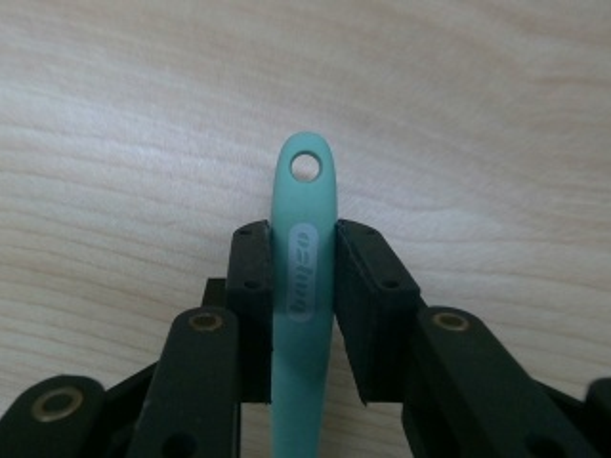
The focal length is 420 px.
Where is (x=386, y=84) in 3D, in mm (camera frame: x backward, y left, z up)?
(-137, -26, 47)

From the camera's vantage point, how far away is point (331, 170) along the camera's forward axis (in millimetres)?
102

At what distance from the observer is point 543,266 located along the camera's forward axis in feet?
0.45

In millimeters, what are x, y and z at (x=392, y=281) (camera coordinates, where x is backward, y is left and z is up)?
(-78, -16, -10)

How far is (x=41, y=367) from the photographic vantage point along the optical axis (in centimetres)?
12.5

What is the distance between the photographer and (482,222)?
5.41 inches

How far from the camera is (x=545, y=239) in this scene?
0.14 m

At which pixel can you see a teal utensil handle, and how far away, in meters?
[302,287], 0.101 meters

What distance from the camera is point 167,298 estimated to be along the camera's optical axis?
12.9 cm

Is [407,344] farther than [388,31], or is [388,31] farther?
[388,31]

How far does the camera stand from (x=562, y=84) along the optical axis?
0.463ft

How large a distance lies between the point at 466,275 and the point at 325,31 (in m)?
0.09

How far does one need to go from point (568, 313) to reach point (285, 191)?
10.2 cm

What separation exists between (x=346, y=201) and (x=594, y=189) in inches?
3.11

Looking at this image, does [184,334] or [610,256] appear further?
[610,256]

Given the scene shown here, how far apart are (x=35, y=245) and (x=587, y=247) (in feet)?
0.58

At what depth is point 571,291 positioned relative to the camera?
13.9 centimetres

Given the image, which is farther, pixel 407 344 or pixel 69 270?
pixel 69 270
